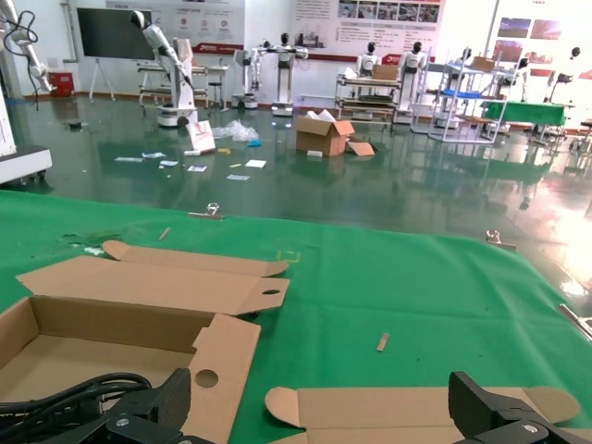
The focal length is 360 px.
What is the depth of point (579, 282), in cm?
204.2
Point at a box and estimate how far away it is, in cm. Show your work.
Pixel: (321, 136)
Edge pixels: (297, 135), (346, 139)
Span in the image = sqrt((346 - 297)^2 + (139 - 135)^2) = 49 px
Real span: about 55.9 cm
Depth = focal length * real span / span in the image = 360 * 55.9 / 49 = 410.7 cm
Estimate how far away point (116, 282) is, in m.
0.47
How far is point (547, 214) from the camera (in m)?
2.93
